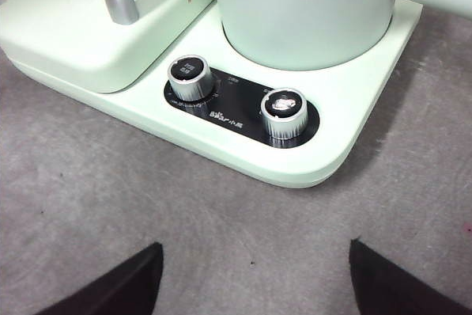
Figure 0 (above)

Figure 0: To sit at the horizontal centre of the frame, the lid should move right.
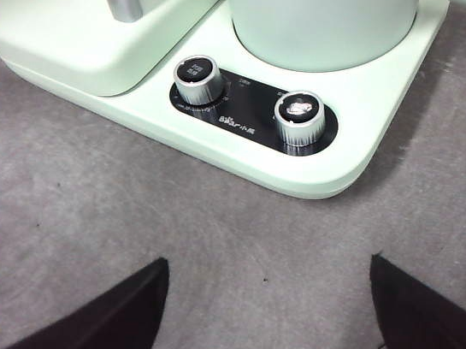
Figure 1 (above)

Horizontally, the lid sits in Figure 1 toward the left.
